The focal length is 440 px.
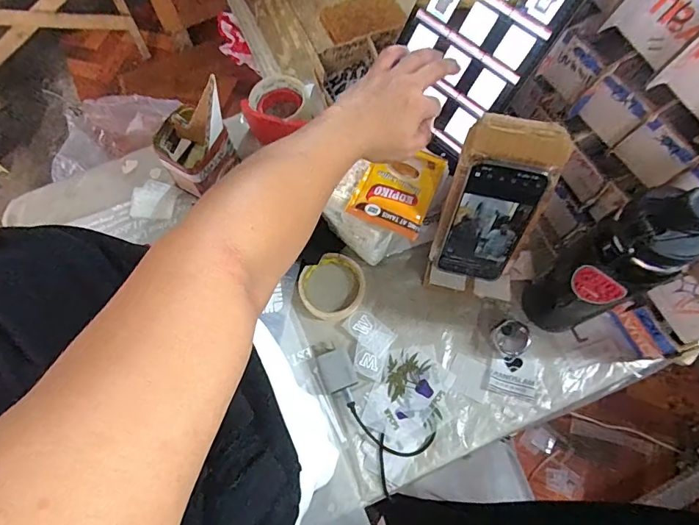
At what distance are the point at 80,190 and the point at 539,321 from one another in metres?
0.723

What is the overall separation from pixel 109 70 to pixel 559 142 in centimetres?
217.9

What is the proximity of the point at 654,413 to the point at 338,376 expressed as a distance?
3.734 ft

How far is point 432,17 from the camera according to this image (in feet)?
1.742

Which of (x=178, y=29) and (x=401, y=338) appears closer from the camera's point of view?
(x=401, y=338)

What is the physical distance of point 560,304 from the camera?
0.548 meters

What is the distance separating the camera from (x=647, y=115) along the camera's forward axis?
0.445 m

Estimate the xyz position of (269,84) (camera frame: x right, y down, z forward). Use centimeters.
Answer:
(-13.1, -28.8, 71.0)

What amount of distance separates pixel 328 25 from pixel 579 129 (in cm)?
53.6

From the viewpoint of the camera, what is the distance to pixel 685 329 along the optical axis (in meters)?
0.516

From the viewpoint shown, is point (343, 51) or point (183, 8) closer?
point (343, 51)

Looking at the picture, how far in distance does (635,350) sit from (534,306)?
14.2cm

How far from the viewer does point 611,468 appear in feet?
4.113

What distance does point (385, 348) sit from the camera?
603 millimetres

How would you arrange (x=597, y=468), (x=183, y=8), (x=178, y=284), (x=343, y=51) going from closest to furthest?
(x=178, y=284) → (x=343, y=51) → (x=597, y=468) → (x=183, y=8)

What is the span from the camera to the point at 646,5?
42.8 centimetres

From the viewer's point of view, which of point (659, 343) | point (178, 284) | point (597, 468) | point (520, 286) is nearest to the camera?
point (178, 284)

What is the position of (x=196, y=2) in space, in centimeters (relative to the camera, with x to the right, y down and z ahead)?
(-61.0, -103.1, 173.3)

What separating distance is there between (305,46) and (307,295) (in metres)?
0.502

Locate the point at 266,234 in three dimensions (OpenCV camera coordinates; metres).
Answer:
(-0.055, -0.019, 0.290)

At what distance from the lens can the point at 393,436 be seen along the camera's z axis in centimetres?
55.8

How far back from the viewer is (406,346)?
605 mm
